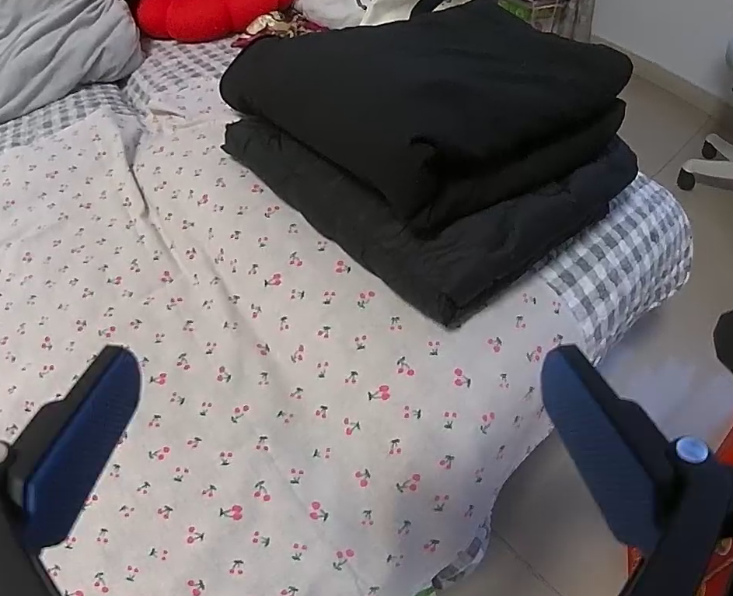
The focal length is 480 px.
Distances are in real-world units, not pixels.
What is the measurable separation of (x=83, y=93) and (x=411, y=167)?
0.730 metres

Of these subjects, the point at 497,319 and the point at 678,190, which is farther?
the point at 678,190

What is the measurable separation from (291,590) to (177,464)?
130 mm

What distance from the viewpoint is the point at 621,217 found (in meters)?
0.485

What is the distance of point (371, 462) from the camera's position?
339 mm

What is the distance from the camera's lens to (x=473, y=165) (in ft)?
1.063

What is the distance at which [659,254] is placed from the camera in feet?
1.628

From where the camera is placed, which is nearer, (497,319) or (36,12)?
(497,319)

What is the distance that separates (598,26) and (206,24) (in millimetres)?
2101

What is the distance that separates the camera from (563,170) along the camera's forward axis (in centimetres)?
37.6

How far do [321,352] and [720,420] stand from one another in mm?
810

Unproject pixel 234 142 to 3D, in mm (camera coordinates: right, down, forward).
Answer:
(-142, -164, 478)

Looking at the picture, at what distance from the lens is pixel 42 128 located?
598 mm

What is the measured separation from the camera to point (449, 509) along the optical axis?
1.050 ft

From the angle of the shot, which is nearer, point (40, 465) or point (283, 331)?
point (40, 465)

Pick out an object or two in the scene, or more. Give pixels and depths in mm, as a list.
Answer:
- bed (201, 349): 404 mm

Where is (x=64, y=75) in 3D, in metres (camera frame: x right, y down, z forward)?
(-0.551, -0.383, 0.668)

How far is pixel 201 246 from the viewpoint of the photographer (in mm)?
473
